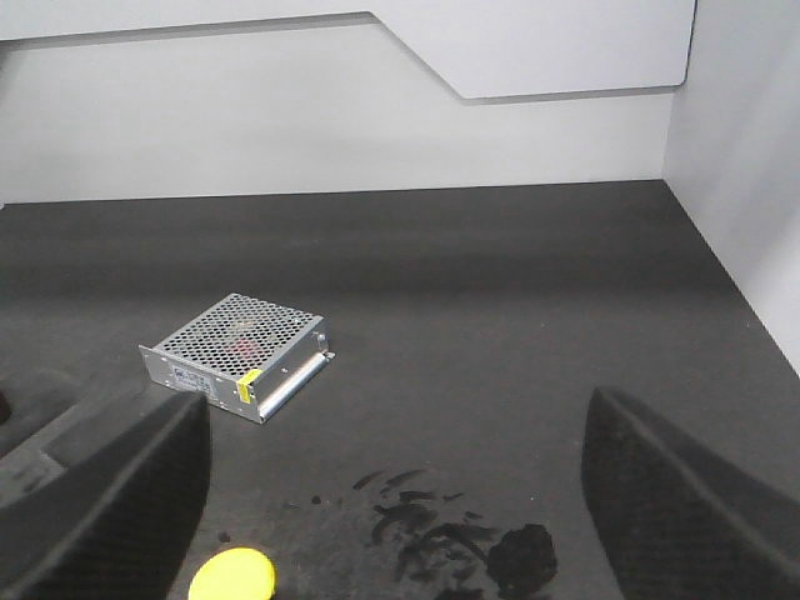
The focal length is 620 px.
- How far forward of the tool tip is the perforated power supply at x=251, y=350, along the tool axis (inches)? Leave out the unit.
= 13.9
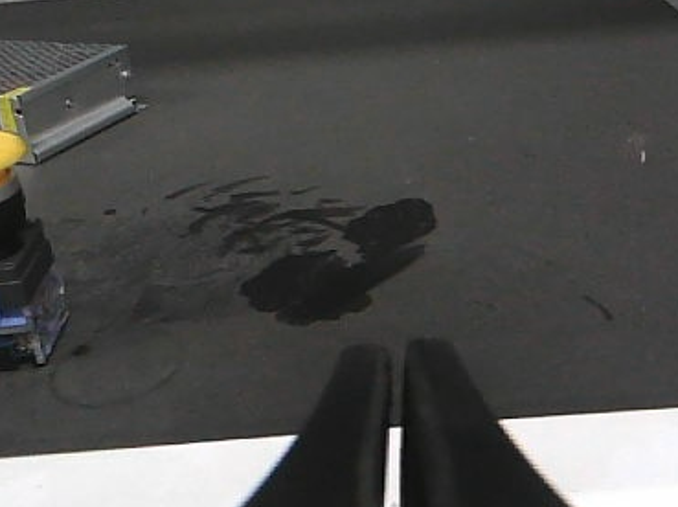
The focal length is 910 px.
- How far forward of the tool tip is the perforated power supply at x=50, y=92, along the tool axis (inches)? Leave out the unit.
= 15.6
